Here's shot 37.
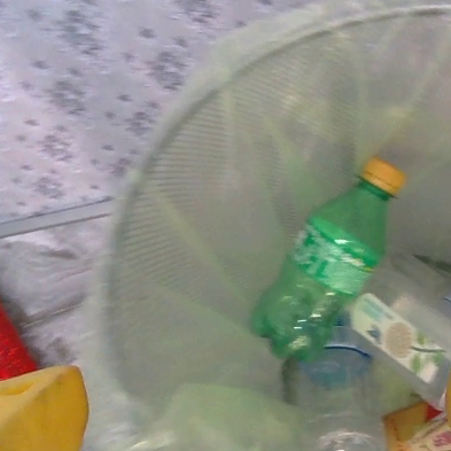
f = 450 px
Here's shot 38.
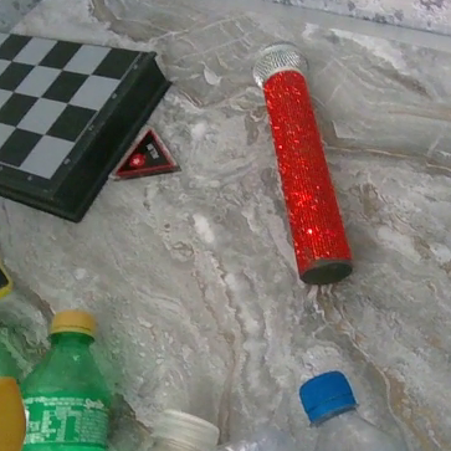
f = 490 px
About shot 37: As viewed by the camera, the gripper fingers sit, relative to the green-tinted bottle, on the left.
